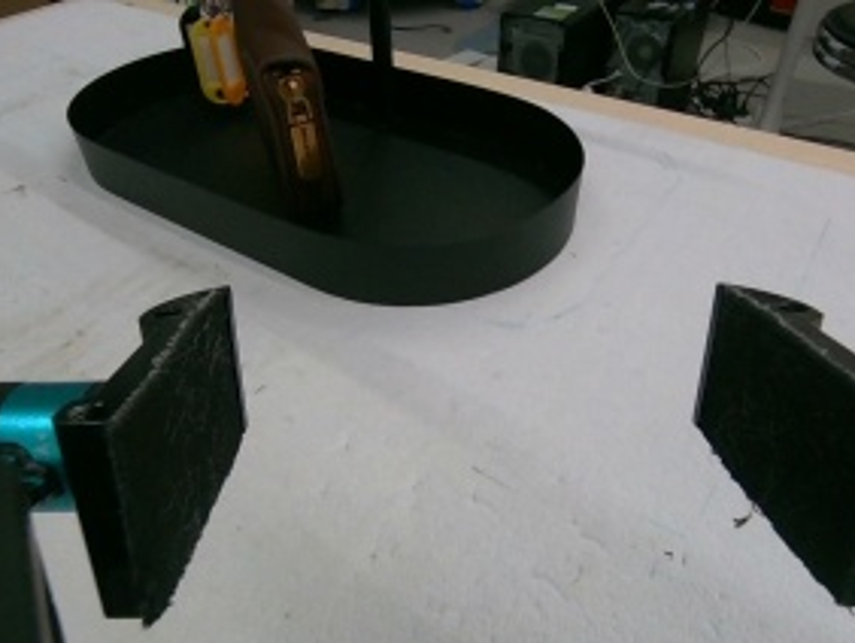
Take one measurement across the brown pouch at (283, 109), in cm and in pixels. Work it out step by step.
Real size ≈ 2.8 cm
Edges: (258, 116), (323, 100)
Size in the image = √((323 - 258)² + (116 - 100)²) = 67 px
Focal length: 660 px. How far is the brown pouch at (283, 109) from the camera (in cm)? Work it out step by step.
Depth = focal length × real size / size in the image = 660 × 2.8 / 67 = 27.6 cm
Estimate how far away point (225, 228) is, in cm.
29.4
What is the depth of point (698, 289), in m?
0.269
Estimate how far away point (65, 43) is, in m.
0.534
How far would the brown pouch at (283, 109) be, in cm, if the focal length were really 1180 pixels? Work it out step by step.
Depth = focal length × real size / size in the image = 1180 × 2.8 / 67 = 49.3 cm
